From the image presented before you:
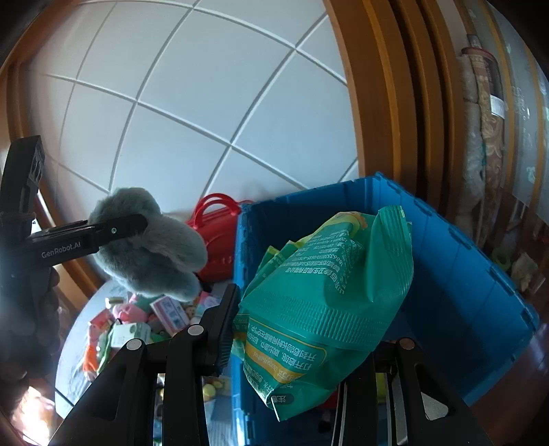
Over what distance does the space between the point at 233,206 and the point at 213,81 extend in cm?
46.5

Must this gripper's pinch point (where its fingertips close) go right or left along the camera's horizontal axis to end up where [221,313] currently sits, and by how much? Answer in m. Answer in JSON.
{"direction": "left", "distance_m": 0.023}

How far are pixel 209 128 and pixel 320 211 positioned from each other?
1.603ft

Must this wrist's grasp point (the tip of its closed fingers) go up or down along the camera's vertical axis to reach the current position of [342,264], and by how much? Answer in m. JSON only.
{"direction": "up", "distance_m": 0.026}

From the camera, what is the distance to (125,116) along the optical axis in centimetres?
60.6

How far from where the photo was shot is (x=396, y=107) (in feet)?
1.685

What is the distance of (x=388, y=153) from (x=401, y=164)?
61 mm

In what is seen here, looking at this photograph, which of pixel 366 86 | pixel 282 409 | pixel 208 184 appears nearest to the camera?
pixel 282 409

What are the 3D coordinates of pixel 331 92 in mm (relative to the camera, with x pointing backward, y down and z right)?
(-628, -509, 220)

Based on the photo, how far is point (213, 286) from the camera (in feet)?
2.504

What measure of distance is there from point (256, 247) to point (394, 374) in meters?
0.412

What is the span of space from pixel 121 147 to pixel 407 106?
108.8 cm

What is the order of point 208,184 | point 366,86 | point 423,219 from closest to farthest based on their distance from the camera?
1. point 423,219
2. point 366,86
3. point 208,184

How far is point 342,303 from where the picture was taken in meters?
0.060

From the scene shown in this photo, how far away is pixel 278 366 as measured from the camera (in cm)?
6.5

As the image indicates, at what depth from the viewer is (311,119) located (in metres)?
0.684

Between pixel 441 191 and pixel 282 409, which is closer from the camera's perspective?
pixel 282 409

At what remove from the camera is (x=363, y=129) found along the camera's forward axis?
596mm

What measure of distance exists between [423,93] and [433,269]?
0.618 m

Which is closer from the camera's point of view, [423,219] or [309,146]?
[423,219]

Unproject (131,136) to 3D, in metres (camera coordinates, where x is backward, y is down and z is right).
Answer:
(-0.653, -0.391, -0.564)

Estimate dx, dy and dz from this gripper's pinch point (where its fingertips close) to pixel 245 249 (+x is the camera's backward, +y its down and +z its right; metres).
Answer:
(-0.266, -0.006, -0.049)

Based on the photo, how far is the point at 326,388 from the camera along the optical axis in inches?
2.42

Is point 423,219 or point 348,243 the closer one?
point 348,243

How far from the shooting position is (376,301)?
0.060 meters

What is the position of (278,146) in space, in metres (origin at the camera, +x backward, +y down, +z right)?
(-0.735, -0.317, 0.028)

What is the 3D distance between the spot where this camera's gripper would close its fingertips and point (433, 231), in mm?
413
